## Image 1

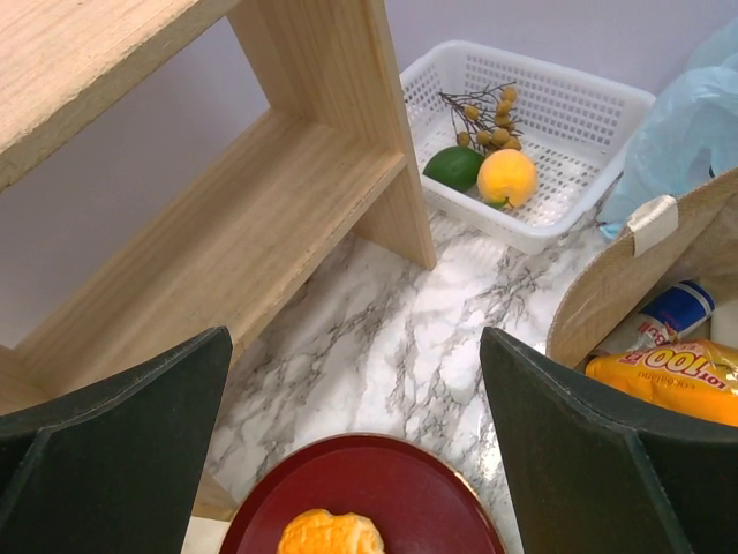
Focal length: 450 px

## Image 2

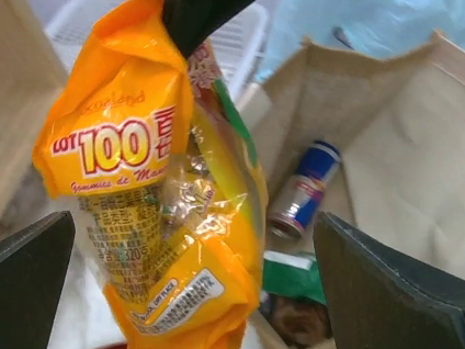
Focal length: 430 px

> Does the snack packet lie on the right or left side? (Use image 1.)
Right.
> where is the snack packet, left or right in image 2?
Left.
